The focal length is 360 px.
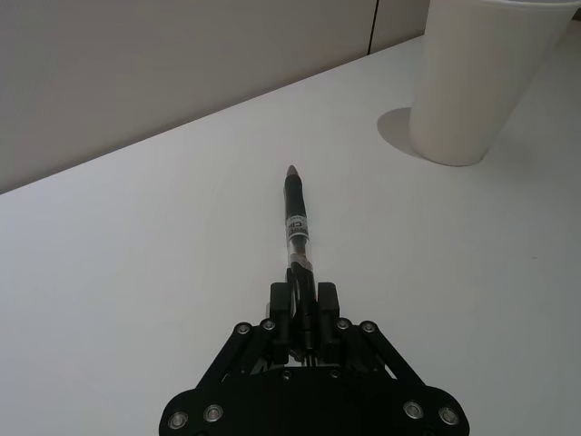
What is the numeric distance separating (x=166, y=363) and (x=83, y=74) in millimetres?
200

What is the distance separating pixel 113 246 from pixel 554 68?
49.7 cm

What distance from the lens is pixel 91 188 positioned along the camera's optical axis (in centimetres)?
21.7

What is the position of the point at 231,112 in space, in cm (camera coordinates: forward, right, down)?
(29.5, -4.8, -8.9)

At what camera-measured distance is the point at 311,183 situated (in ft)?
0.756

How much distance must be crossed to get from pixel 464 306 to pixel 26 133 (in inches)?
10.92

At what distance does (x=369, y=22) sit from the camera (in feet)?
1.420

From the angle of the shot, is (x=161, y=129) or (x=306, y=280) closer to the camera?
(x=306, y=280)

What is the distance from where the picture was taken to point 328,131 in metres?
0.280

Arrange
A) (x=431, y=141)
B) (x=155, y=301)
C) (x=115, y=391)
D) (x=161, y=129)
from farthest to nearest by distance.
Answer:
1. (x=161, y=129)
2. (x=431, y=141)
3. (x=155, y=301)
4. (x=115, y=391)

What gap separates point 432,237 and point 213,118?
18.8cm

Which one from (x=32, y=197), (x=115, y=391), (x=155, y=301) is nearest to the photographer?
(x=115, y=391)

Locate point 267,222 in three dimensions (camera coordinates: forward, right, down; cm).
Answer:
(20.2, -1.3, 0.2)

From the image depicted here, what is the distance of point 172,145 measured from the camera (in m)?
0.254

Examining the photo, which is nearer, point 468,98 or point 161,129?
point 468,98

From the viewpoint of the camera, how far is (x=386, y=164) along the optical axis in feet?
0.820

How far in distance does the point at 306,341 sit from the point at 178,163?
0.149m

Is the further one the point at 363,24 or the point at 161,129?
the point at 363,24

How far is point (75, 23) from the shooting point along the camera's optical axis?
0.709ft

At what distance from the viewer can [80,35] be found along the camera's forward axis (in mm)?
221

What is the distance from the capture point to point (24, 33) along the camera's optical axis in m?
0.201

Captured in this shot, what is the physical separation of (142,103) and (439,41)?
8.60 inches

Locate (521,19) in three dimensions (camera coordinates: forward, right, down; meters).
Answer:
(0.196, 0.128, -0.111)
